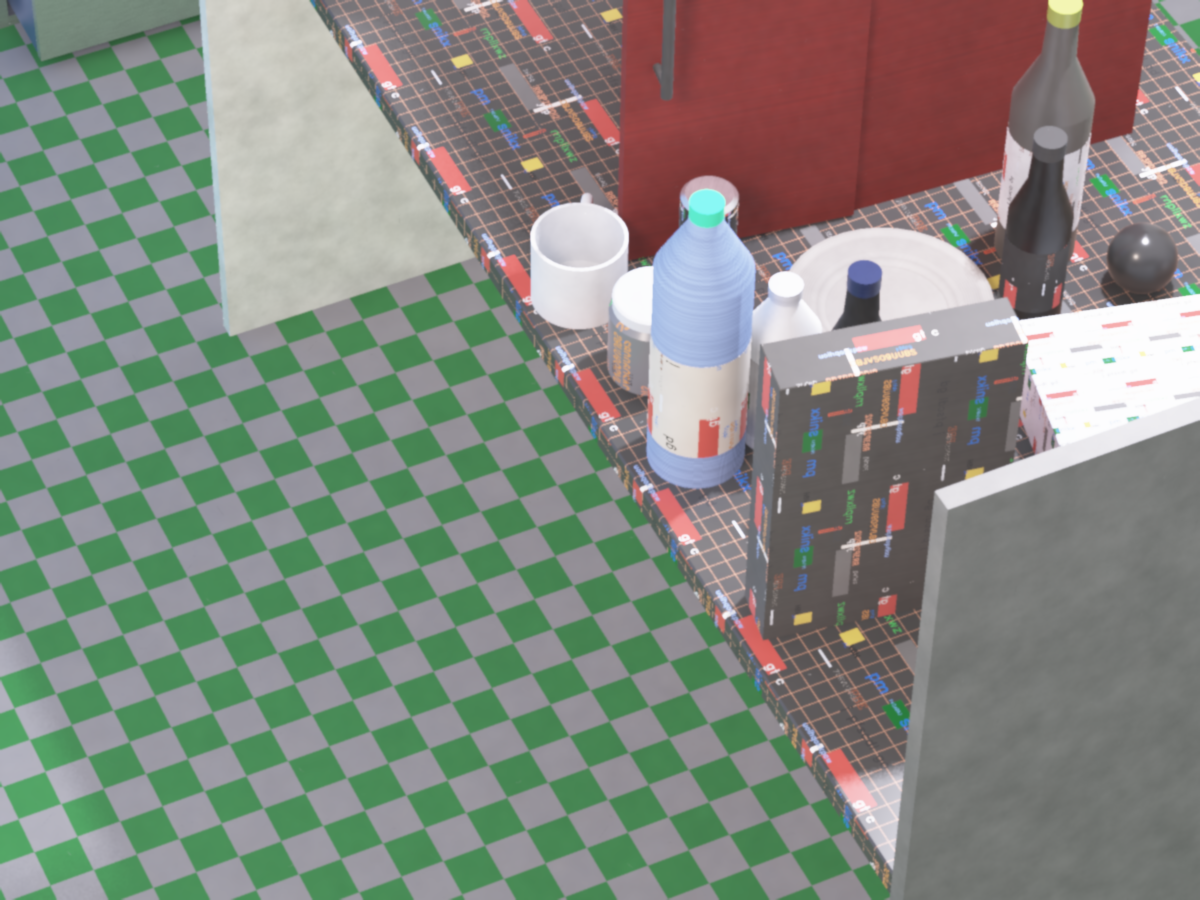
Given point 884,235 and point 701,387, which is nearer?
point 701,387

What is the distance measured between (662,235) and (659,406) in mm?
285

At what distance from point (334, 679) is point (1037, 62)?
121.6cm

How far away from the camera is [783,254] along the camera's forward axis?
3.857m

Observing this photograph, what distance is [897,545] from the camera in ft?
11.446

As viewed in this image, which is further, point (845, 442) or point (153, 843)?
point (153, 843)

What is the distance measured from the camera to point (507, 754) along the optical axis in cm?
443.5

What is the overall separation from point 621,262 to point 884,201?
11.87 inches

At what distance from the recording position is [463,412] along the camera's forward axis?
4.779 metres

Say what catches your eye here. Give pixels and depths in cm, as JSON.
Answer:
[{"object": "box", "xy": [871, 457], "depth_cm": 339.5}, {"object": "bottle", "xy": [1038, 233], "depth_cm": 368.0}]

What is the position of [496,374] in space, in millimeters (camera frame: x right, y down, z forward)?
(-122, -89, 4822)

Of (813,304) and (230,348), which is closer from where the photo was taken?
(813,304)

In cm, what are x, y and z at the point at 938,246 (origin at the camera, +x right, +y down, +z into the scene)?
(31.8, -19.1, 384.8)

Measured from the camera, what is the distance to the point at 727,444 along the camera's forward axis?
3.623 m

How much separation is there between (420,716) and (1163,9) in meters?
1.500

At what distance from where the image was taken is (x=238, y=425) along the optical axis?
4.760 meters

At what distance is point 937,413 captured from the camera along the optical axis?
11.082 feet

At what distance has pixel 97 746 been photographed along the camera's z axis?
14.547ft
